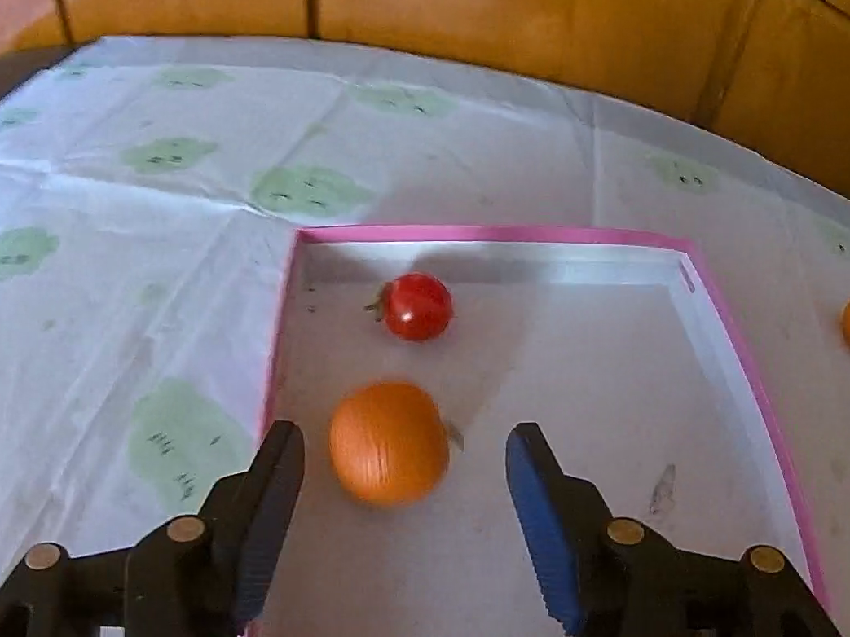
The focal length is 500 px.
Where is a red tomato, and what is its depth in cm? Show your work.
Pixel: (413, 304)
Edges: (385, 323), (448, 291)
Apparent size = √((448 − 385)² + (323 − 291)²) = 71 px
Actual size ≈ 2.8 cm
Distance from the camera = focal length × actual size ÷ apparent size = 500 × 2.8 ÷ 71 = 19.7 cm
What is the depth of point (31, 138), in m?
0.313
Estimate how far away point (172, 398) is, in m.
0.182
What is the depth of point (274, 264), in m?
0.228
